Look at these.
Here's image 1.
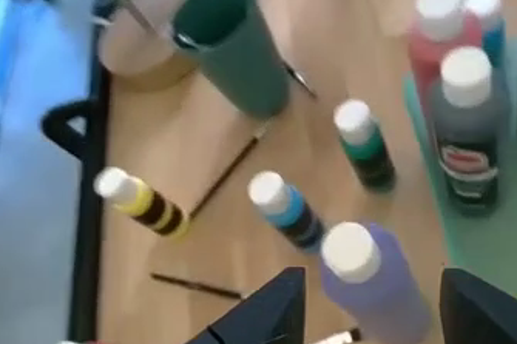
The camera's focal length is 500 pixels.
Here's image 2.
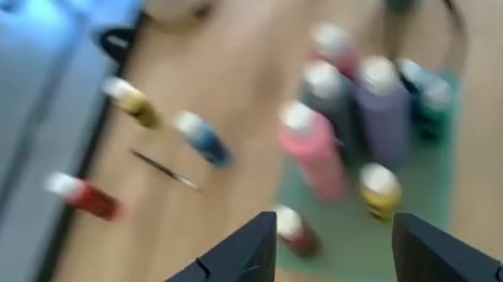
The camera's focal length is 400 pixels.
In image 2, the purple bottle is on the right.
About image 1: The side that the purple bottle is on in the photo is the right.
